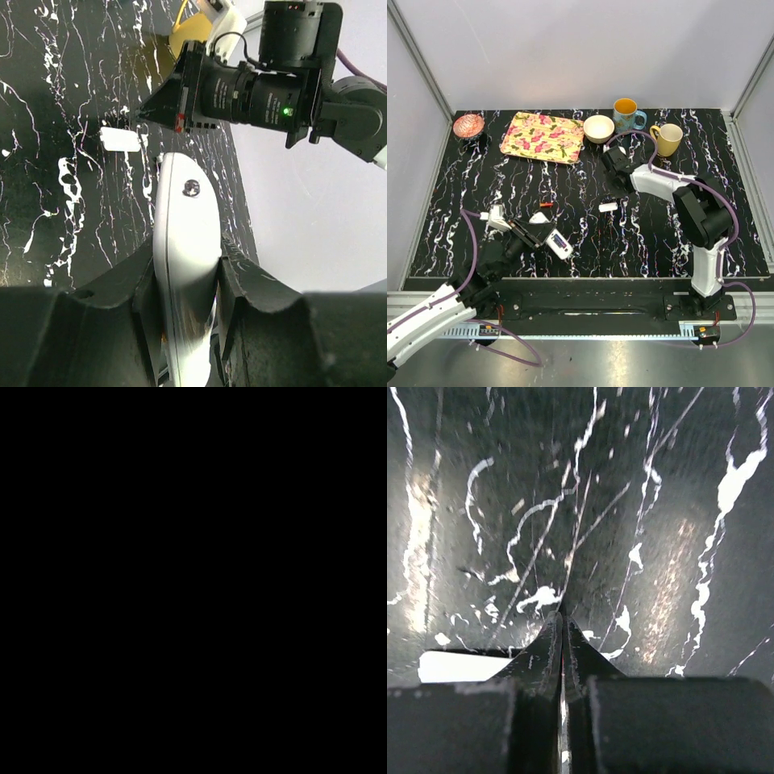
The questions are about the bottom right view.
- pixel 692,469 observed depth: 137 millimetres
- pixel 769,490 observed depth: 144 millimetres
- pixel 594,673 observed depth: 83 millimetres
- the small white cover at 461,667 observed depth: 159 millimetres
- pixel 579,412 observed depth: 125 millimetres
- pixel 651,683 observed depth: 43 millimetres
